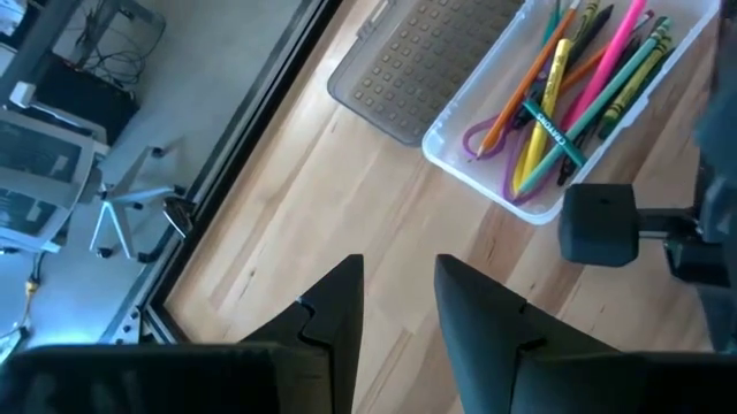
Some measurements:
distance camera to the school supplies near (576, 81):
0.328 m
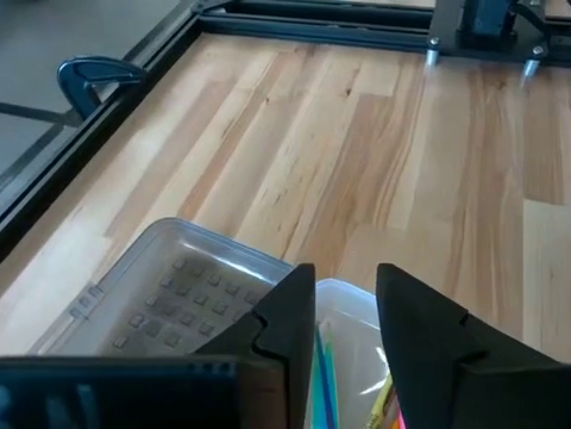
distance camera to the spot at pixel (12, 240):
0.358 m
